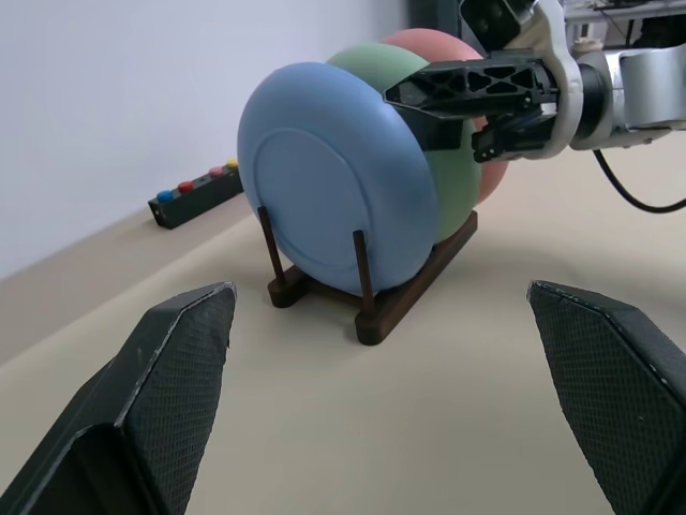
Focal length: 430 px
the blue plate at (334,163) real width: 18.1 cm
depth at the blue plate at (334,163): 28.7 cm
